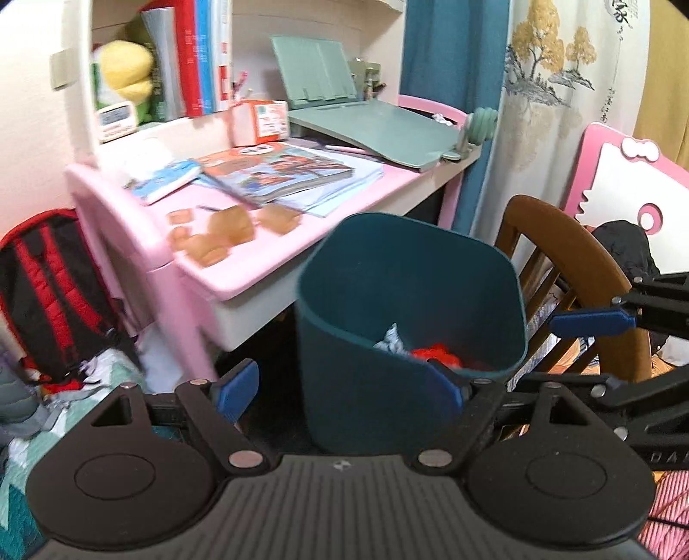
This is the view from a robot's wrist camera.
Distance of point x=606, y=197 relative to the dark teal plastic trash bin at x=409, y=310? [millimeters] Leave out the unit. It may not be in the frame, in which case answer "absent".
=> 926
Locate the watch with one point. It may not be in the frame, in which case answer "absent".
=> absent
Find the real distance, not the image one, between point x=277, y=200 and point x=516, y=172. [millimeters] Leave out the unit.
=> 983
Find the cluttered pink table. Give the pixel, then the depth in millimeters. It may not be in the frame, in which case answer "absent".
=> x=241, y=267, 308 mm
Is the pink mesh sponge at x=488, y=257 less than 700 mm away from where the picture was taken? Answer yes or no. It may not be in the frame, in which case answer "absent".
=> absent
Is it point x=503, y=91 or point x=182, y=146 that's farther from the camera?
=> point x=503, y=91
